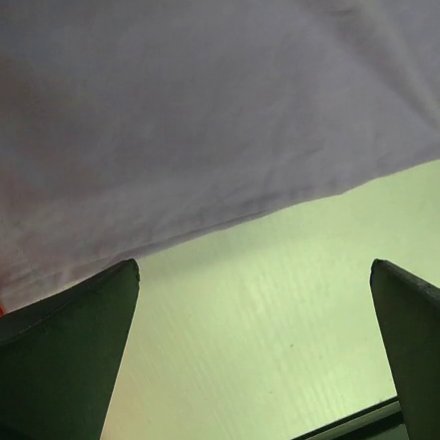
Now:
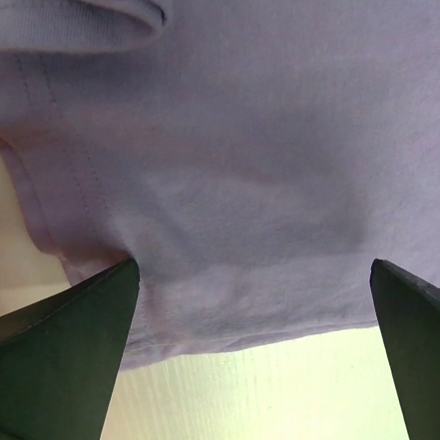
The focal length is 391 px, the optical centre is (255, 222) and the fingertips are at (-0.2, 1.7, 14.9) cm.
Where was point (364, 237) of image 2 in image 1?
[194, 144]
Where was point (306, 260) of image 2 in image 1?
[150, 174]
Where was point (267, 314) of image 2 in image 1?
[133, 229]
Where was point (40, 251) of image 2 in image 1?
out of view
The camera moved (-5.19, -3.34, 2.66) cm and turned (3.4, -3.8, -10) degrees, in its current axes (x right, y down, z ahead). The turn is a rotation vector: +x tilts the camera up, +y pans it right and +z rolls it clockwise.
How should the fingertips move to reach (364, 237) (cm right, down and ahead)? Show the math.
Same point in image 1: (194, 144)
Lens distortion: small
With the camera's turn undone = (194, 144) rotated by (-3.4, 3.8, 10) degrees = (233, 161)
Disparity in x = 233 - 364 = -131 px
Pixels from centre = 233 - 255 = -22 px
Depth = (focal length * move right - pixels from centre * move ahead) / disparity = (391 * (-5.19) - (-22) * 2.66) / (-131) = (-2029.29 - (-58.52)) / (-131) = -1970.77 / (-131) = 15.0 cm
Right of the camera = (x - centre x) * depth / focal length = (364 - 255) * 15.0 / 391 = 4.2 cm
Down from the camera = (y - centre y) * depth / focal length = (237 - 222) * 15.0 / 391 = 0.6 cm
Offset = (right, down, depth) - fingertips = (4.2, 0.6, 15.0) - (-0.2, 1.7, 14.9) = (4.4, -1.1, 0.1) cm
Between the fingers? maybe
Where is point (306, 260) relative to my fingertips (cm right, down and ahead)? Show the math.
Same point in image 1: (150, 174)
Lens distortion: small
With the camera's turn undone = (150, 174) rotated by (-3.4, 3.8, 10) degrees = (185, 183)
Disparity in x = 185 - 306 = -121 px
Pixels from centre = 185 - 255 = -70 px
Depth = (focal length * move right - pixels from centre * move ahead) / disparity = (391 * (-5.19) - (-70) * 2.66) / (-121) = (-2029.29 - (-186.2)) / (-121) = -1843.09 / (-121) = 15.2 cm
Right of the camera = (x - centre x) * depth / focal length = (306 - 255) * 15.2 / 391 = 2.0 cm
Down from the camera = (y - centre y) * depth / focal length = (260 - 222) * 15.2 / 391 = 1.5 cm
Offset = (right, down, depth) - fingertips = (2.0, 1.5, 15.2) - (-0.2, 1.7, 14.9) = (2.2, -0.2, 0.3) cm
Between the fingers? maybe
